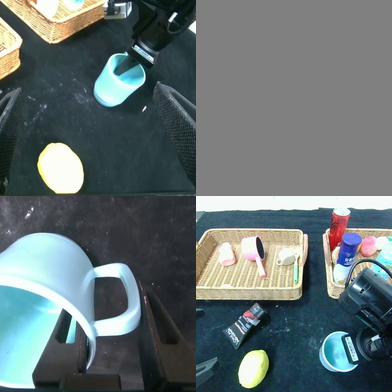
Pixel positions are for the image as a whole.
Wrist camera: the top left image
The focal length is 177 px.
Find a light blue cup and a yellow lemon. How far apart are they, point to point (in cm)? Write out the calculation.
Light blue cup: at (118, 81), depth ≈ 31.6 cm
Yellow lemon: at (60, 167), depth ≈ 25.2 cm
Gap in the image plane ≈ 16.2 cm
Depth gap = 31.6 - 25.2 = 6.4 cm
Total distance = √(gap in the image plane² + depth gap²) = √(16.2² + 6.4²) = 17.4 cm
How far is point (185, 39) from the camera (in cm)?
63.0
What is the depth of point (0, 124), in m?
0.09
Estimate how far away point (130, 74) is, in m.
0.36
